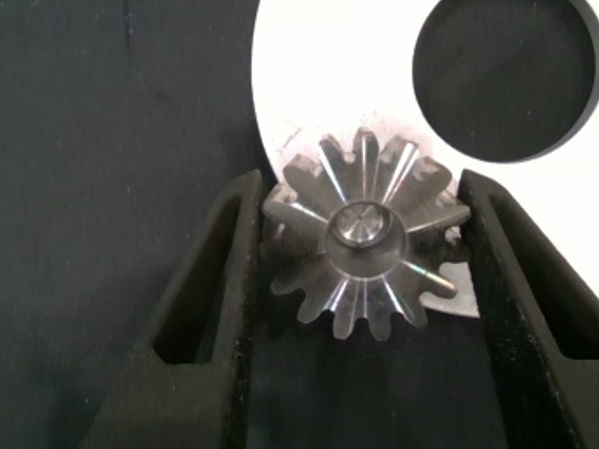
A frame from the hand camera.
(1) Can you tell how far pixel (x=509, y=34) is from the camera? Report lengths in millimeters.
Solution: 152 millimeters
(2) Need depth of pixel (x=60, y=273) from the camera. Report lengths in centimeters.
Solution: 17.9 centimeters
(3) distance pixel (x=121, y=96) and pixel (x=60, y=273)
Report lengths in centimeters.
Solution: 5.9 centimeters
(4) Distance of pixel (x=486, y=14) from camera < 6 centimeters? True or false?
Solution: false
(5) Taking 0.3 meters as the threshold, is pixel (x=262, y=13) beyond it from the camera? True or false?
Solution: false
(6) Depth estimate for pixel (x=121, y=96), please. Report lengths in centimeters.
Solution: 16.8 centimeters
